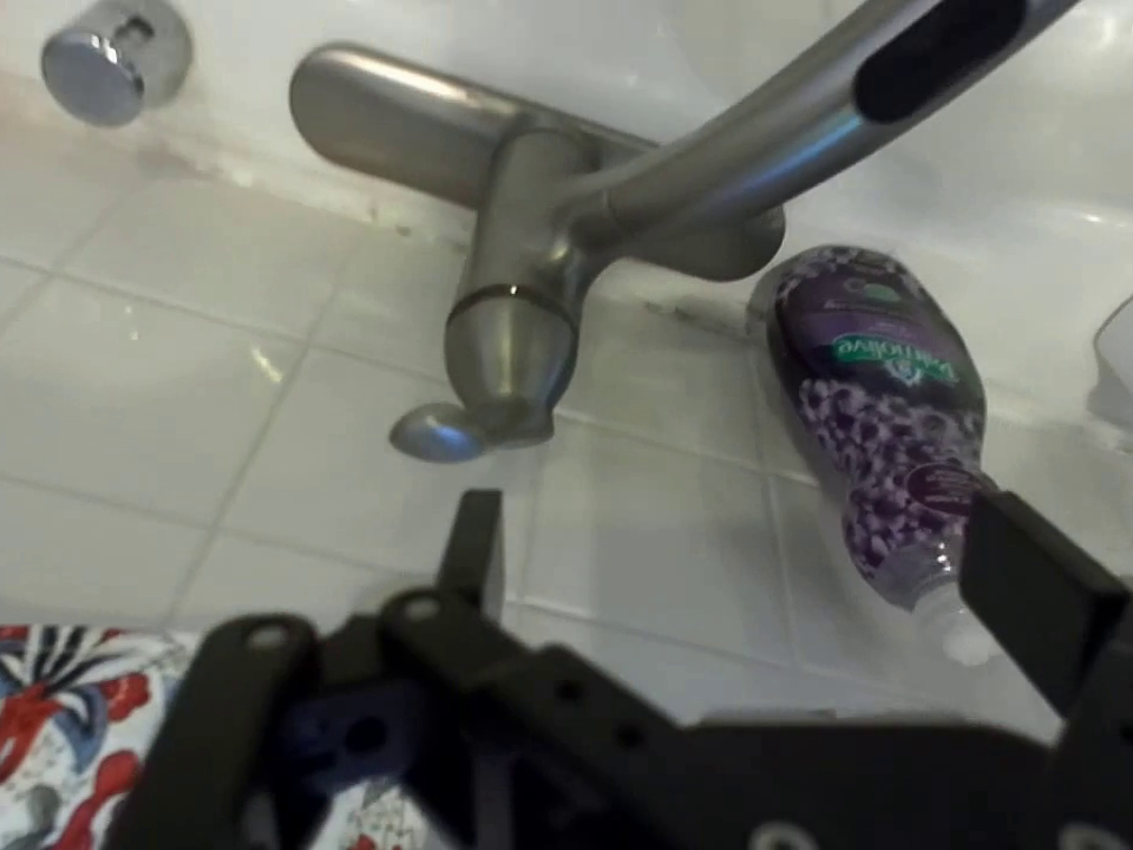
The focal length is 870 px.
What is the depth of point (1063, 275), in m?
0.466
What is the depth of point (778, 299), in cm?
44.2
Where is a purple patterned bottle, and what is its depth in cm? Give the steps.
Pixel: (884, 391)
Opposite edges: (823, 485), (985, 420)
Size in pixels = sqrt((985 - 823)**2 + (485 - 420)**2) = 175 px
Physical size ~ 8.2 cm
Depth = focal length * physical size / size in pixels = 870 * 8.2 / 175 = 40.8 cm
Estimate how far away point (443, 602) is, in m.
0.117
